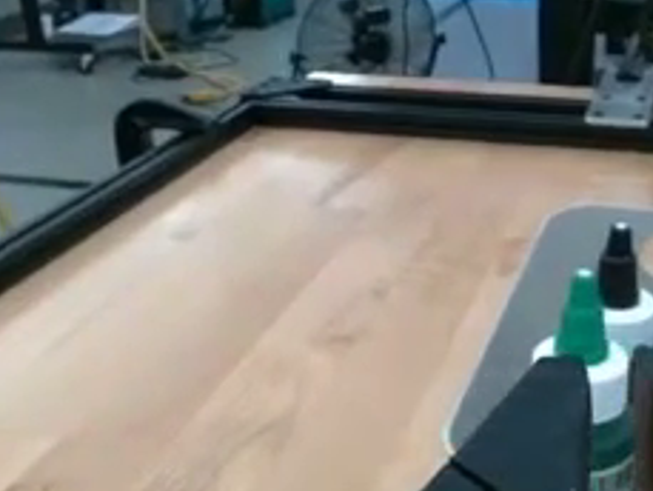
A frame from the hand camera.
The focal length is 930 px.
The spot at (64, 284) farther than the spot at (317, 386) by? 0.119 meters
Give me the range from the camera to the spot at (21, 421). 0.436 meters
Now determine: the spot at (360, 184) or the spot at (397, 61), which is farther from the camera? the spot at (397, 61)
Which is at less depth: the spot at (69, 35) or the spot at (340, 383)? the spot at (340, 383)
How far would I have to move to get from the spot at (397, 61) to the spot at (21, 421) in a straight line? 3.036 meters
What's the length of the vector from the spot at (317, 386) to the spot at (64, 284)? 0.189 meters
